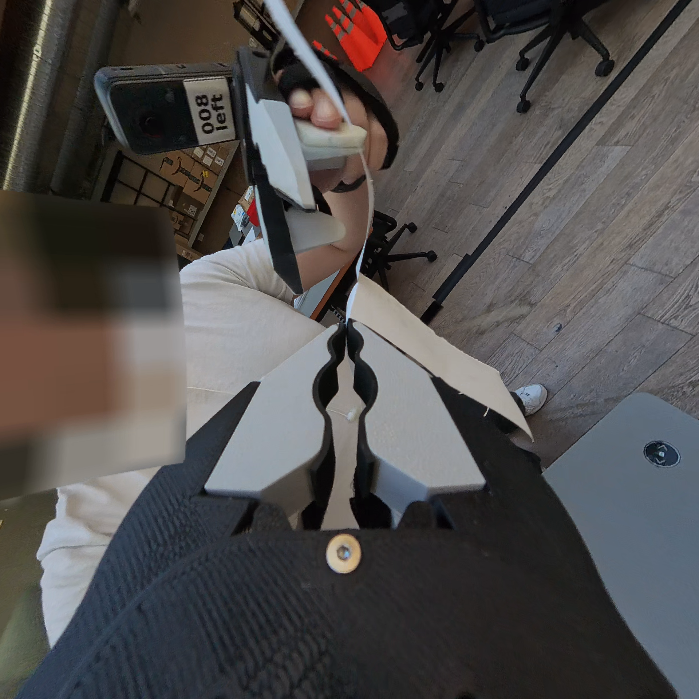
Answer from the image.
- Give an estimate of the distance between the spot at (544, 214) and the spot at (626, 151).
1) 16.9 cm
2) 36.0 cm
- 2)
- What's the as-the-crow-flies distance from the spot at (122, 670) to the spot at (91, 19)?
1) 778.1 cm
2) 495.0 cm
- 2)
- Is it the spot at (122, 670) or the spot at (431, 388) that's farther from the camera?
1) the spot at (122, 670)
2) the spot at (431, 388)
- 2)
- the depth at the spot at (626, 151)?
1) 63.7 cm
2) 266.0 cm
3) 543.8 cm
4) 130.1 cm
- 4)
